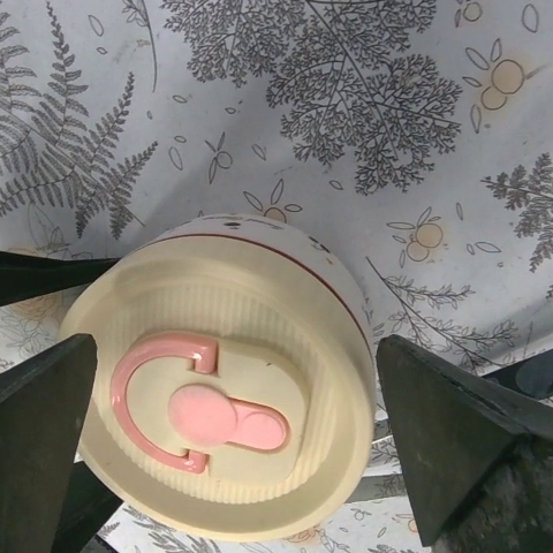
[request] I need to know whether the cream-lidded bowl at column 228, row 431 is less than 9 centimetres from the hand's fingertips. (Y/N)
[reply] Y.
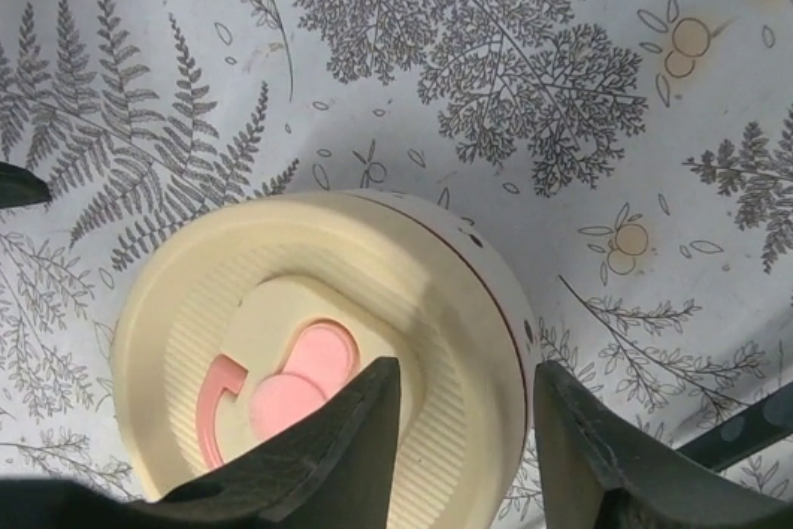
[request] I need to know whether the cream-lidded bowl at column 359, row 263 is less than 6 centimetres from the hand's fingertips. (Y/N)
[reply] Y.
